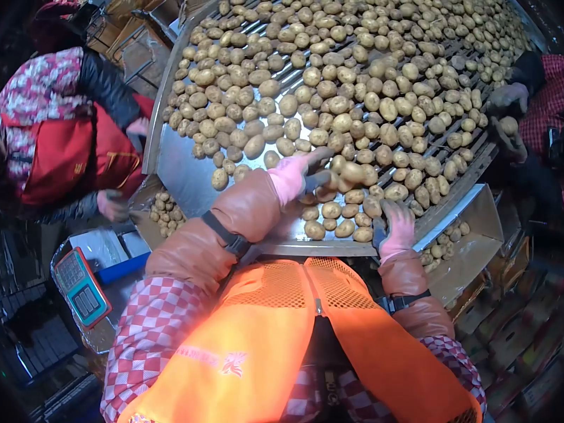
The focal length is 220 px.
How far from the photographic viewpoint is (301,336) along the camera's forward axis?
0.198 m

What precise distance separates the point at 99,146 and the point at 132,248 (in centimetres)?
50.6

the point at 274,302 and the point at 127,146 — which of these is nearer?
the point at 274,302

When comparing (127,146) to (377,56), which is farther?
(127,146)

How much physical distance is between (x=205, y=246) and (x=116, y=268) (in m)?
0.721

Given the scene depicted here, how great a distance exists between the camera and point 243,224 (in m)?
0.342

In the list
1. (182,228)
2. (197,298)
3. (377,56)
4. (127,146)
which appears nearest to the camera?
(197,298)

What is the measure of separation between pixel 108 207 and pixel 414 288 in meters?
0.892

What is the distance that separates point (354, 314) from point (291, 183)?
244 millimetres

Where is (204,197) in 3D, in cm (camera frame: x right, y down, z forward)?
(-21.6, -3.7, 57.9)

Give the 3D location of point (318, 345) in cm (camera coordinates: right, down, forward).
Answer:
(3.6, 13.3, 18.3)

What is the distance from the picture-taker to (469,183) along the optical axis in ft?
1.349

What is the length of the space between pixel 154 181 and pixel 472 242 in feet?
4.074

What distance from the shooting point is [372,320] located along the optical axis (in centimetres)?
22.6

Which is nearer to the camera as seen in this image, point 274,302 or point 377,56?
point 274,302

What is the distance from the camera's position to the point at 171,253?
28.8cm

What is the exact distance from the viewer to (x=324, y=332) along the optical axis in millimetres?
204

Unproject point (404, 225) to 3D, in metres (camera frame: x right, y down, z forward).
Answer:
(0.275, 0.033, 0.434)

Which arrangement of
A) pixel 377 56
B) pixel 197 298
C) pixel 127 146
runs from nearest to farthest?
pixel 197 298
pixel 377 56
pixel 127 146

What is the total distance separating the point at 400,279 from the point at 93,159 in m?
0.890

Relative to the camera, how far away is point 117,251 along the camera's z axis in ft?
2.473

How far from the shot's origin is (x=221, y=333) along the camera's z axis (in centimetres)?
19.4

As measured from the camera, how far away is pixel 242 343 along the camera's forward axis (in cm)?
18.1
